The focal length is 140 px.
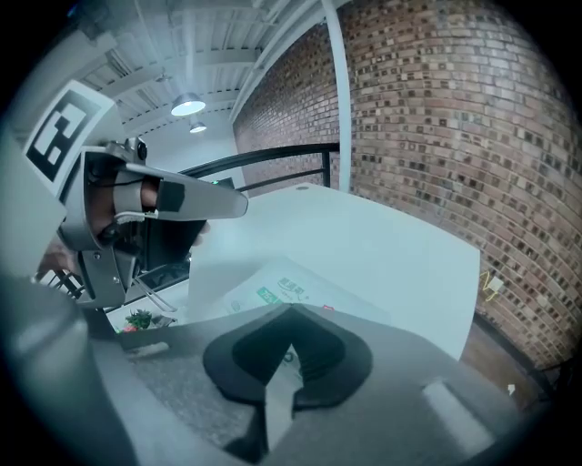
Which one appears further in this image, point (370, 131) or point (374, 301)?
point (370, 131)

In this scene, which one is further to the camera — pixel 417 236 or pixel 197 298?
pixel 417 236

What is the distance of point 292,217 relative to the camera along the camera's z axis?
428 mm

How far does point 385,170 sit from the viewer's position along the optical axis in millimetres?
894

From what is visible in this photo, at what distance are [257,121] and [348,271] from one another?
3308 millimetres

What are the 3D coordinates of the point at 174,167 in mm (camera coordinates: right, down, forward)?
(-4235, -2365, 3659)

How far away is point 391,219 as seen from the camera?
349 mm

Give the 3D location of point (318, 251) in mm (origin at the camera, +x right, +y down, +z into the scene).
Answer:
(51, 35, 283)

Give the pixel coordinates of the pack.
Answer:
(284, 289)

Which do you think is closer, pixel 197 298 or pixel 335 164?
pixel 197 298

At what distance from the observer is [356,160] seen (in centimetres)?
107.4

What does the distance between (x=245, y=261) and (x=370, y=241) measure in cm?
27.8

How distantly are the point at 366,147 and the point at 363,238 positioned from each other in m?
1.04

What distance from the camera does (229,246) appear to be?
33.6 centimetres

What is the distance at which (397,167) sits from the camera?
79.7 centimetres

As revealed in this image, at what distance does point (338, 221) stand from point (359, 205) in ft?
0.46

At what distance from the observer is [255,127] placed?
100.29 inches

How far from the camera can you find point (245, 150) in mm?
3776
